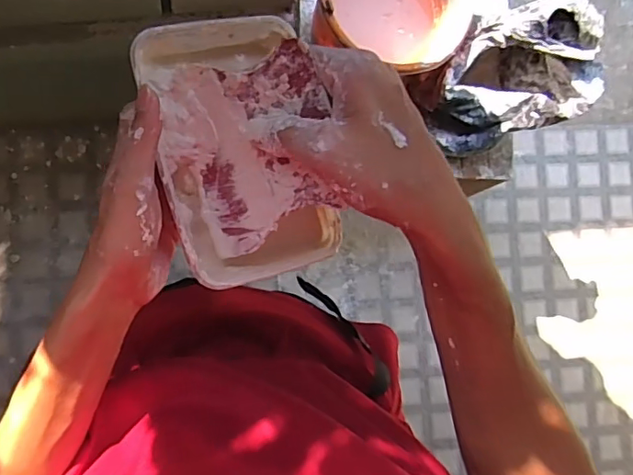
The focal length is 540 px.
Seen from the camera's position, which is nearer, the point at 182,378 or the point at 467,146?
the point at 182,378

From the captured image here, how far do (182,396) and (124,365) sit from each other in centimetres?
6.6

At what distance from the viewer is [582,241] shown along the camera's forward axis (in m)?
1.72

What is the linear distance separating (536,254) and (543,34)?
3.026ft

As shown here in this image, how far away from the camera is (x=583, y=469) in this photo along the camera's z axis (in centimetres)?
35.7

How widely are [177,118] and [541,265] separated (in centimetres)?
154.8

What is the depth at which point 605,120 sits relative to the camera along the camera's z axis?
1697 millimetres

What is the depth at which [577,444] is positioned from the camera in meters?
0.35

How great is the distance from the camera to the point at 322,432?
32.0 cm

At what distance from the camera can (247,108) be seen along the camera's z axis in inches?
12.59

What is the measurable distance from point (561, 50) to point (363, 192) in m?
0.80

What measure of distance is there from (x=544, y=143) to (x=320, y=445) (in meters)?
1.57

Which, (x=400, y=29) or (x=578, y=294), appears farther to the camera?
(x=578, y=294)

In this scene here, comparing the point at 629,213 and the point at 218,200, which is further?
the point at 629,213

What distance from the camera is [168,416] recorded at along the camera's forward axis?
0.35 metres

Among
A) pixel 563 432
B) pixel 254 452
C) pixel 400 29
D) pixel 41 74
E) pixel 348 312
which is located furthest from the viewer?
pixel 348 312

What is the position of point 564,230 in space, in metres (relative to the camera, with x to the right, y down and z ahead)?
(0.720, -0.023, 1.705)

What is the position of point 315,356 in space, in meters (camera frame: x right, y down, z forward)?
(-0.003, 0.095, 0.436)

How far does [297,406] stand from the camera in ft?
1.12

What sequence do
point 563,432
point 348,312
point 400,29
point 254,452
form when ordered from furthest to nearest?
point 348,312
point 400,29
point 563,432
point 254,452

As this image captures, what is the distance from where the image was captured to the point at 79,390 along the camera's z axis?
1.012ft

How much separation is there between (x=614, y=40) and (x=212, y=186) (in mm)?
1746

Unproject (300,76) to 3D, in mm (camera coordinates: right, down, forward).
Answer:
(-10, -89, 298)
